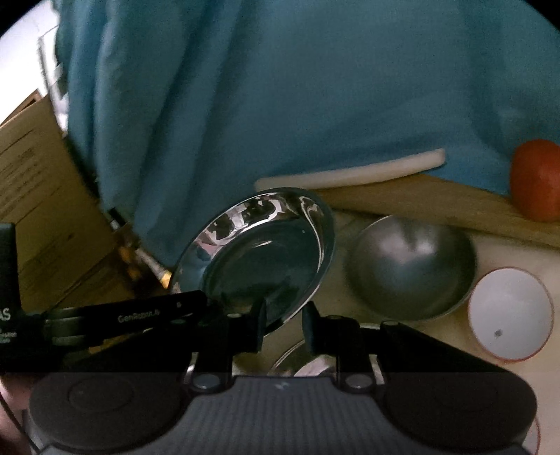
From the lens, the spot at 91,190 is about 21.8 centimetres away.
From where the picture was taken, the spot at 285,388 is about 5.5 centimetres away.
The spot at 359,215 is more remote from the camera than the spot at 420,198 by 4.9 centimetres.
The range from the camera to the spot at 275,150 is 31.3 centimetres.
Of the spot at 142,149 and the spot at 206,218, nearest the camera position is the spot at 142,149.
